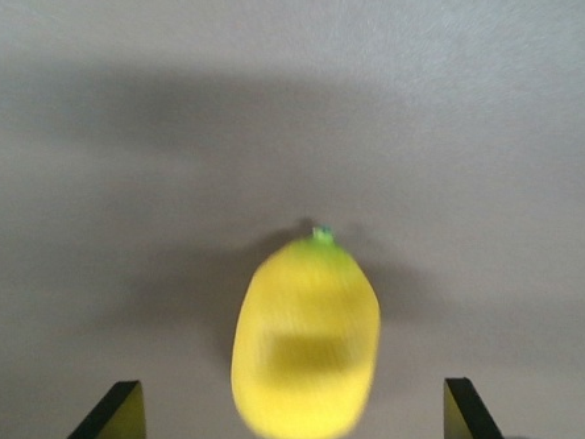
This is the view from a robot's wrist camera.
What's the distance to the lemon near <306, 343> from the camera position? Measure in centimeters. 18.7 centimeters.
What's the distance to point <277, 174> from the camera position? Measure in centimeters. 22.8 centimeters.
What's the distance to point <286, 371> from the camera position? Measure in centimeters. 18.8 centimeters.
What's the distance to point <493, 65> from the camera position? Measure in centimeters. 20.6 centimeters.
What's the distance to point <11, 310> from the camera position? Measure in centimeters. 26.0 centimeters.
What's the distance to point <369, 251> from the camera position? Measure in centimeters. 23.6 centimeters.
